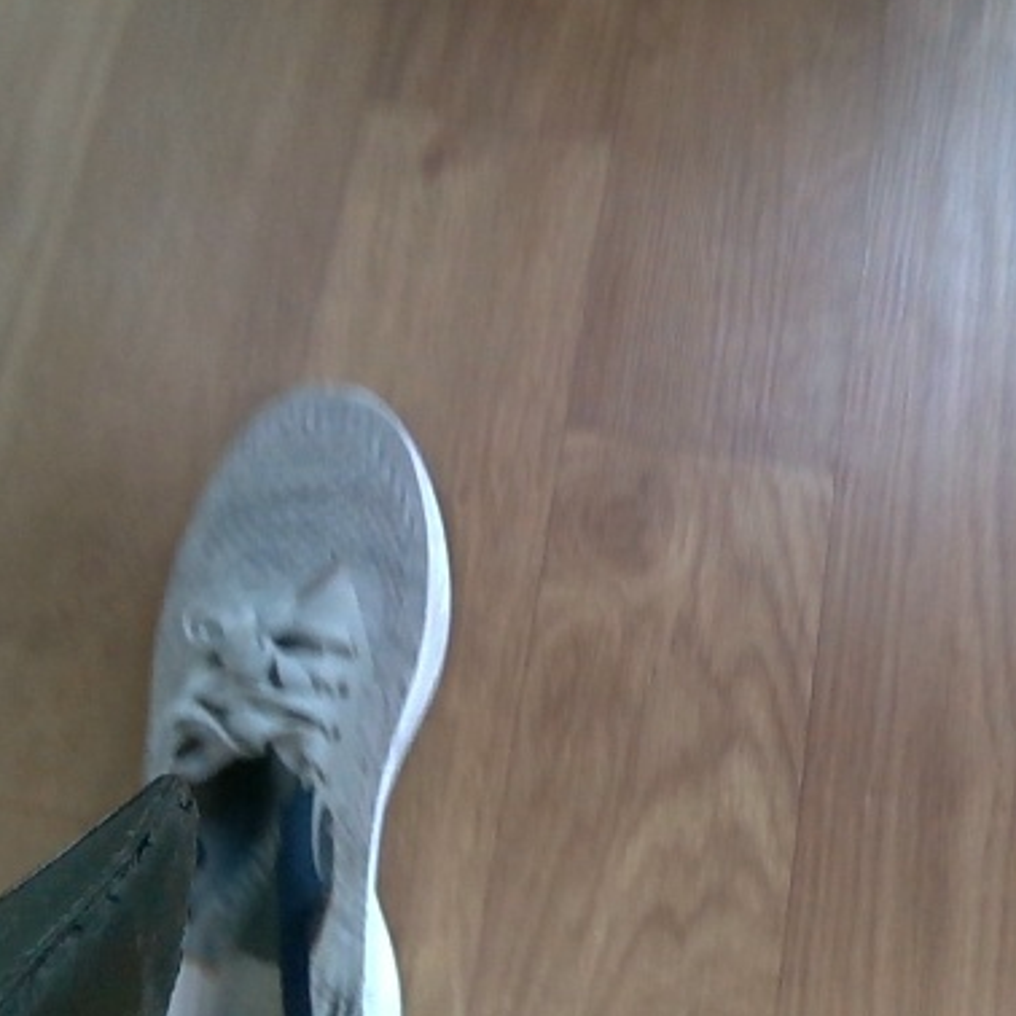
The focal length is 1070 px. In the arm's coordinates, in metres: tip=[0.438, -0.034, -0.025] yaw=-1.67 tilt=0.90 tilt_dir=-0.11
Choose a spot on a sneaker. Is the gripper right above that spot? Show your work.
Sneaker: pixel (299, 670)
Where the gripper would land: (545, 942)
Offset right in the picture ≈ -0.072 m
Offset up in the picture ≈ 0.066 m
Picture right, in the arm's axes = (cos(yaw), sin(yaw)) = (cos(-1.67), sin(-1.67)) = (-0.099, -0.995)
Picture up, in the arm's axes = (-sin(yaw), cos(yaw)) = (0.995, -0.099)
Move = offset right × picture right + offset up × picture up = -0.072 × (-0.099, -0.995) + 0.066 × (0.995, -0.099) = (0.073, 0.065) m
New position = tip + move = (0.438, -0.034) + (0.073, 0.065) = (0.511, 0.031) m
Distance to move = √(0.073² + 0.065²) = 0.098 m
Lined up (within 0.02 m)? 0.098 ≥ 0.02, so no
